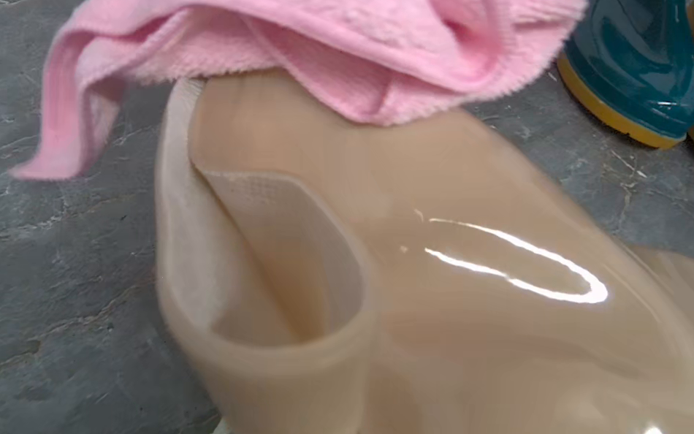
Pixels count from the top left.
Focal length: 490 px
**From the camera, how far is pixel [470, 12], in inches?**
5.6 inches.

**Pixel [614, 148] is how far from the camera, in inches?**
13.4 inches.

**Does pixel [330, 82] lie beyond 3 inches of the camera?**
Yes.

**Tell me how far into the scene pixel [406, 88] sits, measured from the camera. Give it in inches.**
5.9 inches.

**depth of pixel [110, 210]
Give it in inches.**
8.6 inches.

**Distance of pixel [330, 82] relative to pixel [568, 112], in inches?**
10.3 inches.

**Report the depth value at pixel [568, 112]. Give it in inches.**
13.8 inches.

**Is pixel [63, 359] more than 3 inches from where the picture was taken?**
Yes.

